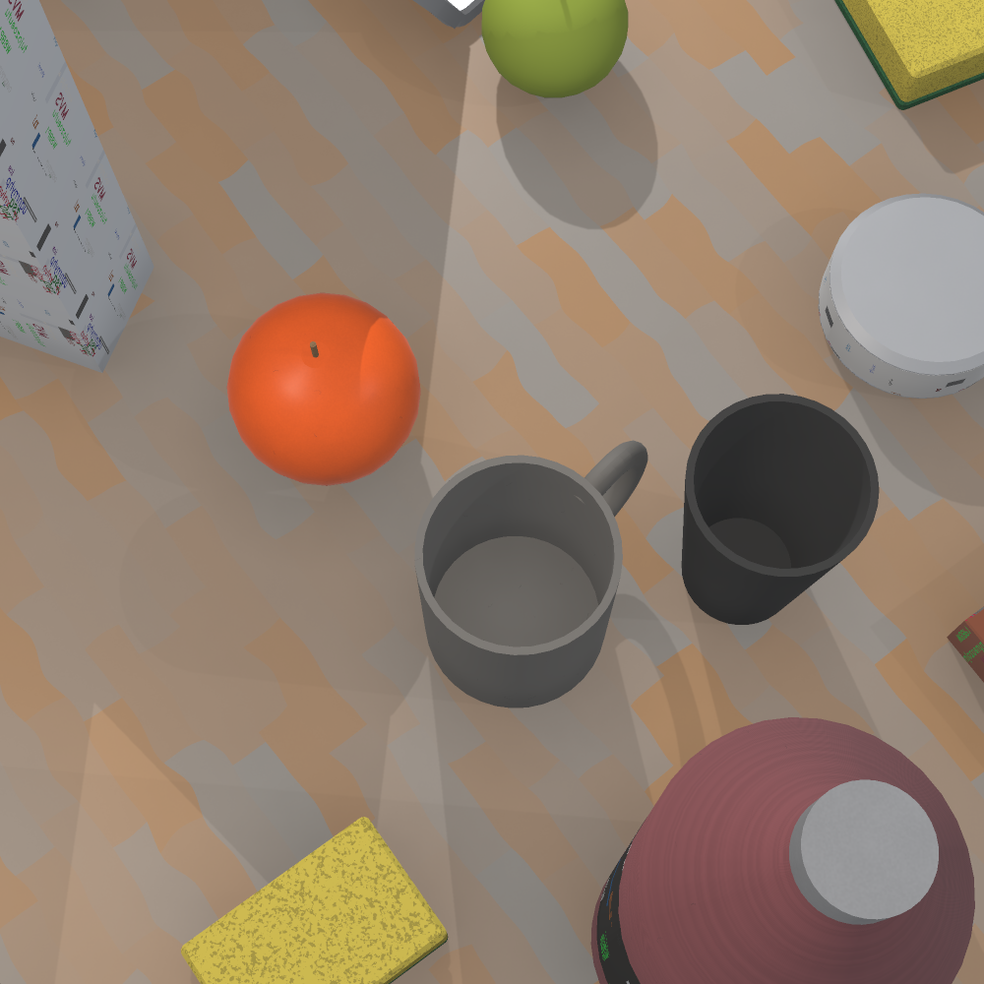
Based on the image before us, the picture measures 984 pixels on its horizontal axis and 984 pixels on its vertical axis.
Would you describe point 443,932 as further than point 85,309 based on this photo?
No

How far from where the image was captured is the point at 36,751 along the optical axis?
27.04 inches

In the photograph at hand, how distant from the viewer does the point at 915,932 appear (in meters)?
0.40

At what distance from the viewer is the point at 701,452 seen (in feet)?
2.01

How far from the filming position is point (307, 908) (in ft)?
2.10

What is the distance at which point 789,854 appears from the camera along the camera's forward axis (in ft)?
1.25

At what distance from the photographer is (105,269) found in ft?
2.30

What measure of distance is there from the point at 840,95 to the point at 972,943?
1.252 ft

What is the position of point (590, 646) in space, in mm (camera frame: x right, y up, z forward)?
(38, -59, 642)

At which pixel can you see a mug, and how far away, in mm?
(523, 573), 706 mm

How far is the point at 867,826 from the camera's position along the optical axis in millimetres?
369

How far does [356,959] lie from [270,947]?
0.109ft

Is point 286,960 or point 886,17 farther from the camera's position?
point 886,17

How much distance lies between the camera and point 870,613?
705 mm

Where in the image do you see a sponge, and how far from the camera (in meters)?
(324, 921), 0.639 meters

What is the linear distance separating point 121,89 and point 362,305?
19.2cm

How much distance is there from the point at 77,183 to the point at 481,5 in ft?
0.78

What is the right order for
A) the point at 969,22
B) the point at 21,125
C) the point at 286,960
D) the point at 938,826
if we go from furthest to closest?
the point at 969,22 → the point at 286,960 → the point at 21,125 → the point at 938,826

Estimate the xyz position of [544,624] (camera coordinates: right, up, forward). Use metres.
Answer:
(0.022, -0.055, 0.699)
